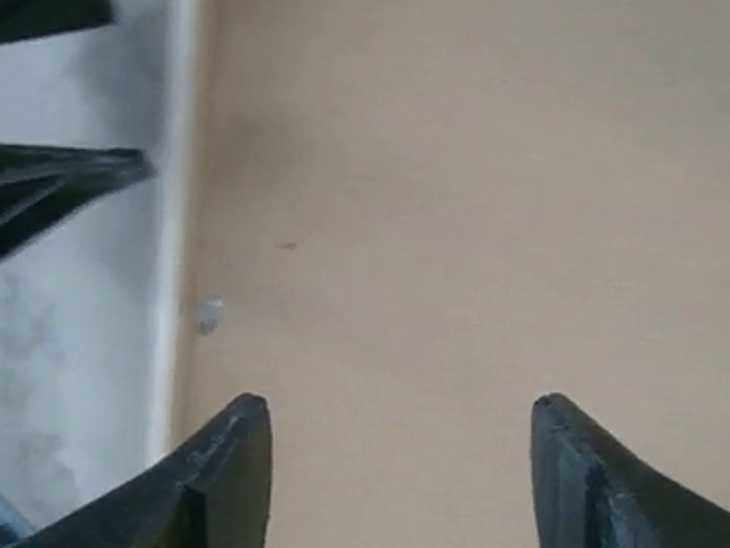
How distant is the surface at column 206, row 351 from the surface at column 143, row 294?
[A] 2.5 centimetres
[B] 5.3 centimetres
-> [B]
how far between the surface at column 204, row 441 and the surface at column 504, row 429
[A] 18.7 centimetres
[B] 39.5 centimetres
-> [A]
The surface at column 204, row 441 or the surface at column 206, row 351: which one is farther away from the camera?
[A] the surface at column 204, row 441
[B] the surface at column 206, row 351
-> [B]
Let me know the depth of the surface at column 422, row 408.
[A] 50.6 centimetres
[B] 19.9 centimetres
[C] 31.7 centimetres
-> [C]
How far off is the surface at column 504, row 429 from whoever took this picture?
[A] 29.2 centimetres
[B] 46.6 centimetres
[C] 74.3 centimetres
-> [A]
